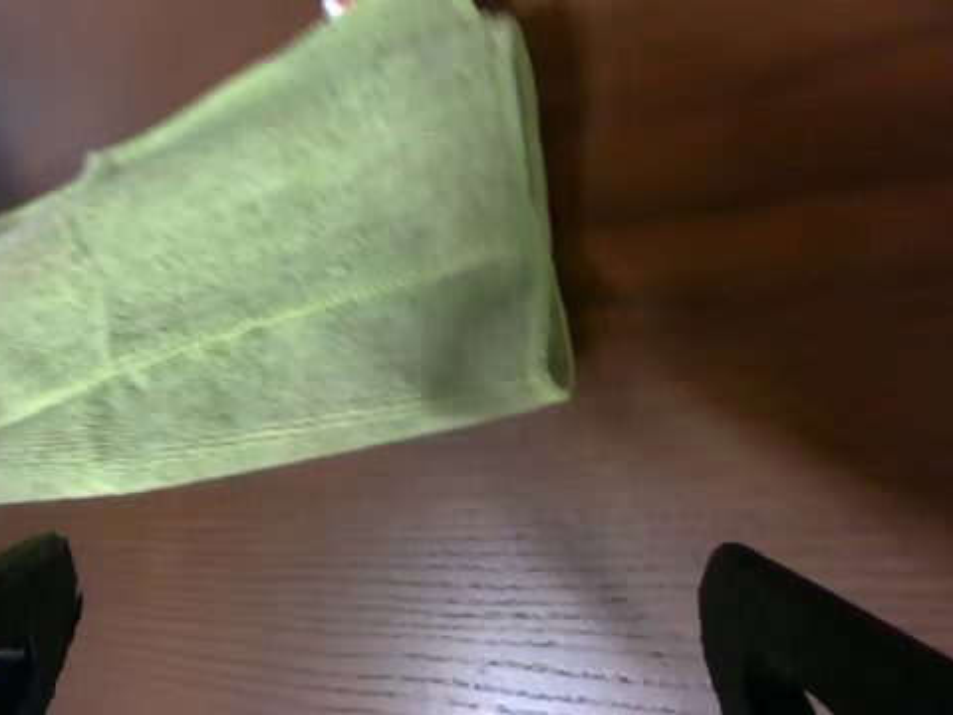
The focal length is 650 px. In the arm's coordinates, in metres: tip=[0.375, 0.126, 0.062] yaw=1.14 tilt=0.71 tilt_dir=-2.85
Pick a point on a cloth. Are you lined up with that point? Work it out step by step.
Cloth: pixel (267, 300)
Spot straight below the gripper: (534, 516)
Offset right in the image ≈ -0.068 m
Offset up in the image ≈ 0.056 m
Image right, in the arm's axes = (cos(yaw), sin(yaw)) = (cos(1.14), sin(1.14)) = (0.418, 0.909)
Image up, in the arm's axes = (-sin(yaw), cos(yaw)) = (-0.909, 0.418)
Move = offset right × image right + offset up × image up = -0.068 × (0.418, 0.909) + 0.056 × (-0.909, 0.418) = (-0.079, -0.038) m
Goal = tip + move = (0.375, 0.126) + (-0.079, -0.038) = (0.296, 0.088) m
Distance to move = √((-0.079)² + (-0.038)²) = 0.088 m
Lined up (within 0.02 m)? 0.088 ≥ 0.02, so no
